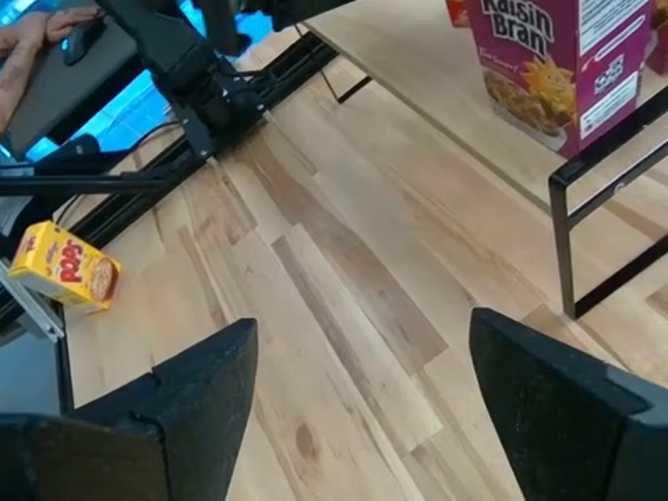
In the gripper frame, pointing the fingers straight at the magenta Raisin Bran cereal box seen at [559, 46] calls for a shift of 0.095 m right and 0.070 m up.
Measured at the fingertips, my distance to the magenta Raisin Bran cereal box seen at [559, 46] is 0.169 m.
